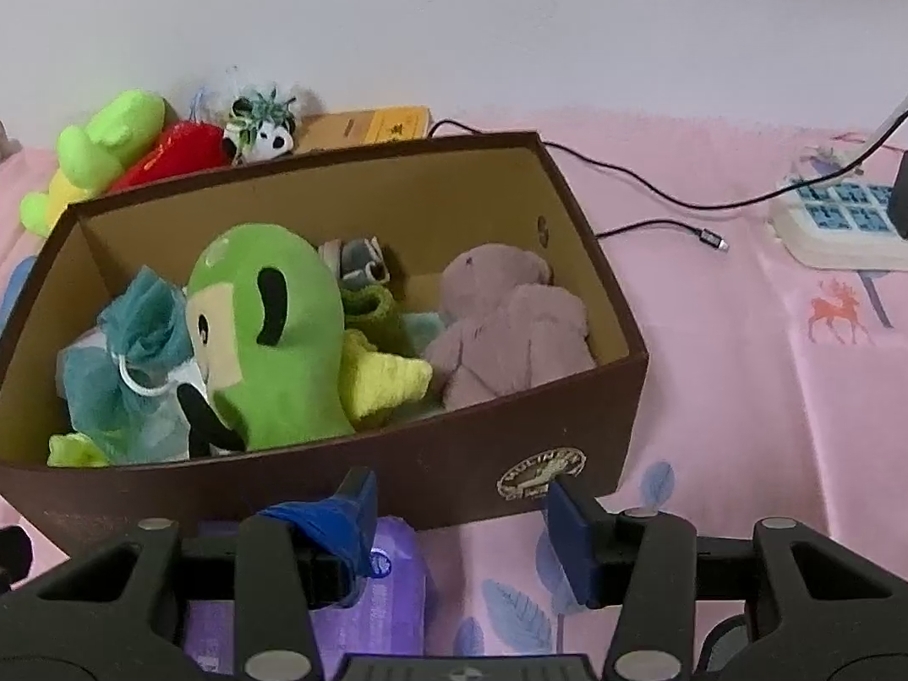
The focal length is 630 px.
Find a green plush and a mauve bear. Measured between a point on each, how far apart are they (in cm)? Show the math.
Green plush: at (270, 338), depth ≈ 24.6 cm
Mauve bear: at (510, 321), depth ≈ 33.4 cm
Gap across the image ≈ 10.2 cm
Depth gap = 33.4 - 24.6 = 8.8 cm
Total distance = sqrt(gap across the image^2 + depth gap^2) = sqrt(10.2^2 + 8.8^2) = 13.5 cm
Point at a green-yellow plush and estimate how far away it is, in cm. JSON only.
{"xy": [96, 152], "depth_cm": 48.2}
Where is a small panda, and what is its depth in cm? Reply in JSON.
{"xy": [261, 131], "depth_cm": 53.6}
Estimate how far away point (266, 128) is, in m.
0.540
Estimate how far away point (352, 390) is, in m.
0.291
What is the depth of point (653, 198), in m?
0.509
